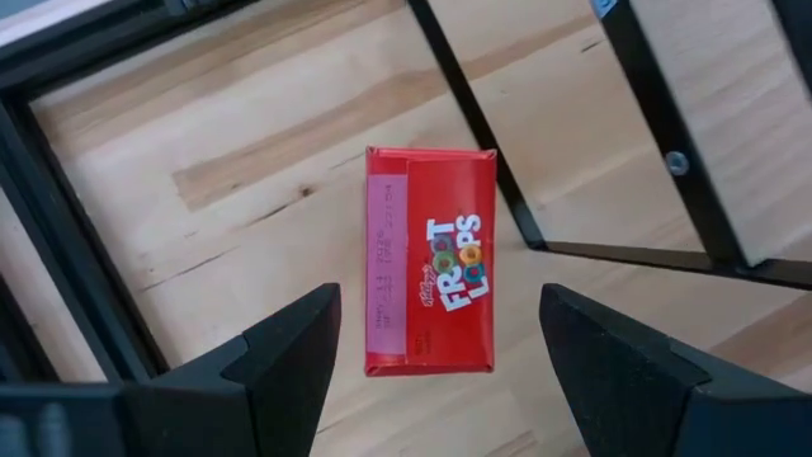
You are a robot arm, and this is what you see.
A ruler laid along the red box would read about 6.9cm.
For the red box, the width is 3.9cm.
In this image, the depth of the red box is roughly 12.7cm.
